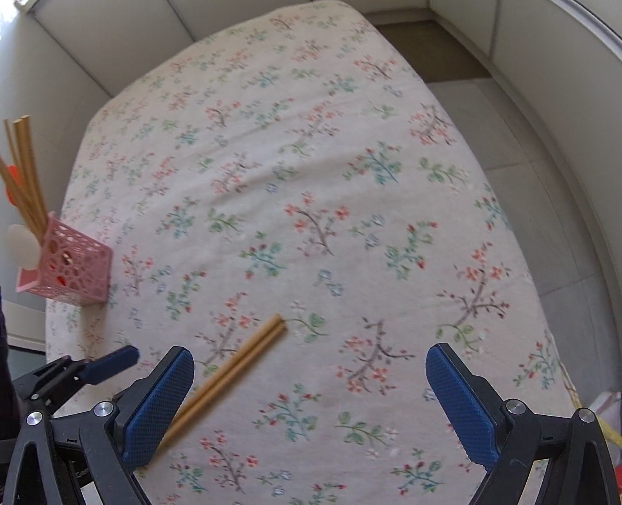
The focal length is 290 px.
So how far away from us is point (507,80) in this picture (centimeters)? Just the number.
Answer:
50
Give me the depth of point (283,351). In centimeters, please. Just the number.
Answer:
21
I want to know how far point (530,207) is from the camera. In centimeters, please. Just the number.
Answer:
48
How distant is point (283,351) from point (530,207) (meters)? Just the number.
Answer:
0.59
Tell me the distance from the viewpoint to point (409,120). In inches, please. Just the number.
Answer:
9
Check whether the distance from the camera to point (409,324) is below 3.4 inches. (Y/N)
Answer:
N
